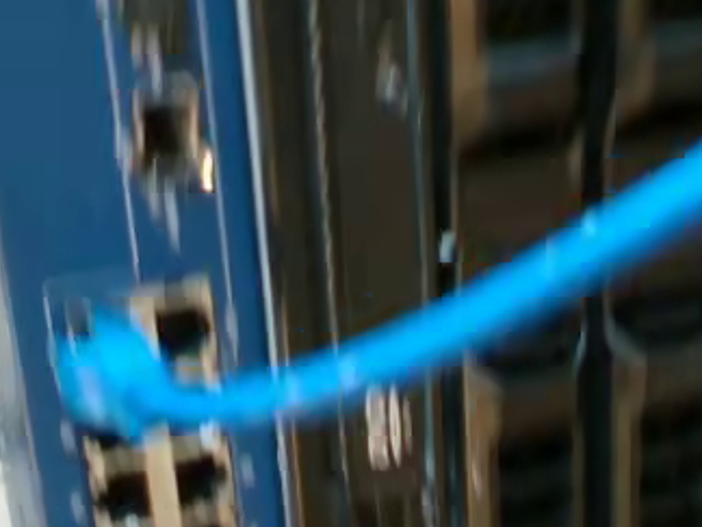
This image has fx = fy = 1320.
Taking depth into account, what's the distance between the spot at pixel (59,421) and the spot at pixel (280,53)? (in cm) 7.4 cm
The spot at pixel (111,506) — depth? (in cm) 23.4 cm
Estimate the distance that separates the spot at pixel (271,215) and the spot at pixel (170,311). (in cm) 2.4 cm
Depth of the spot at pixel (128,371) from the viewer? (in cm) 21.1 cm
Quick check: how far is the spot at pixel (235,165) from the spot at pixel (128,371)? (in cm) 3.8 cm
